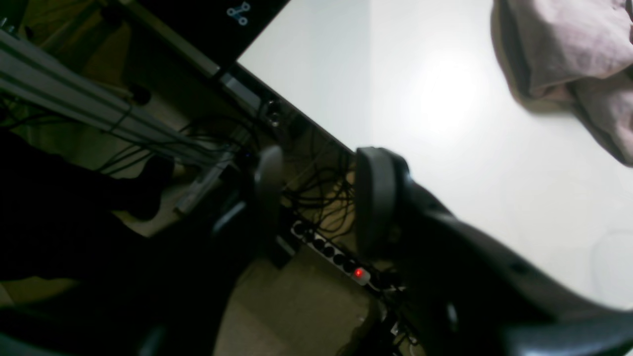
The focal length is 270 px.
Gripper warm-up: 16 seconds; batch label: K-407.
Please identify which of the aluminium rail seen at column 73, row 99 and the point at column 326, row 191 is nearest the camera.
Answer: The aluminium rail seen at column 73, row 99
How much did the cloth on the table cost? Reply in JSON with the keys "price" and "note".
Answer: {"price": null, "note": "The photo can't show what the cloth cost."}
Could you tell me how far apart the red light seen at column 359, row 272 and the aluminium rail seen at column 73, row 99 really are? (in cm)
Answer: 81.0 centimetres
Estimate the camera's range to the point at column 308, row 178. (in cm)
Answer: 100.7 centimetres
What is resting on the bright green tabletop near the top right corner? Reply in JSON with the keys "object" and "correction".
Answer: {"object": "a pale pinkish-grey cloth", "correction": "The tabletop is white, not bright green."}
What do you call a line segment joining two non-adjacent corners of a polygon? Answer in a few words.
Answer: A diagonal
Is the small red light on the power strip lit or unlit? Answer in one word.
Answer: Lit
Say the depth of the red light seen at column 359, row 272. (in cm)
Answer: 88.2 centimetres
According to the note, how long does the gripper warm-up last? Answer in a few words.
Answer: 16 seconds
